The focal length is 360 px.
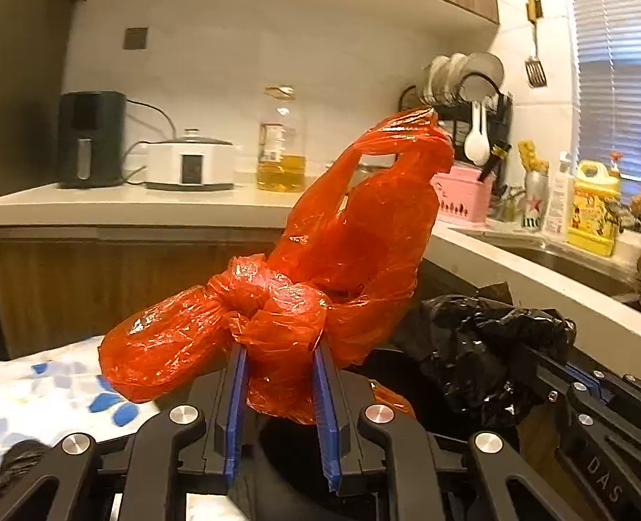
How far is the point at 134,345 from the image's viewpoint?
0.106m

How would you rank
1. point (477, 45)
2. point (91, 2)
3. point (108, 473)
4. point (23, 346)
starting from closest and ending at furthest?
1. point (108, 473)
2. point (23, 346)
3. point (91, 2)
4. point (477, 45)

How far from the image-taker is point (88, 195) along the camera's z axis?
2.423 ft

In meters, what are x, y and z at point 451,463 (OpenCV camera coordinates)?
(0.030, 0.045, 0.068)

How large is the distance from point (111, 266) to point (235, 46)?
91.0cm

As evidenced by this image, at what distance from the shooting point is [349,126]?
52.04 inches

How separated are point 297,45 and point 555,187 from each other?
1.004 meters

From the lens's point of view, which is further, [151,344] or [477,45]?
[477,45]

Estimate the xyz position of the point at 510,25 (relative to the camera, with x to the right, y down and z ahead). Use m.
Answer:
(0.710, -0.830, 0.959)

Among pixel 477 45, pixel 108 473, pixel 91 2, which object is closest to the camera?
pixel 108 473

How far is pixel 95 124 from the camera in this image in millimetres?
859

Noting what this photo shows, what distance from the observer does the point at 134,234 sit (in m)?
0.696

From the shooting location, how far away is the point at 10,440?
0.215m

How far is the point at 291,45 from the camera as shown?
1.172 metres

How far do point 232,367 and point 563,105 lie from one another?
3.847ft

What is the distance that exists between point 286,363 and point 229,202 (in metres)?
0.675

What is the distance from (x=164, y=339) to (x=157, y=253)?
0.682 meters

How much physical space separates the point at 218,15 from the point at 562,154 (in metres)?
1.214

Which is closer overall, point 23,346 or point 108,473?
point 108,473

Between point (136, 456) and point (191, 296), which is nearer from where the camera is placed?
point (136, 456)

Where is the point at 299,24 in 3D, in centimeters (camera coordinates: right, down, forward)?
(-5.7, -89.3, 115.3)

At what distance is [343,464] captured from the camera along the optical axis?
0.216 feet

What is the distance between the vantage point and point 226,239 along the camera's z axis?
2.496 feet
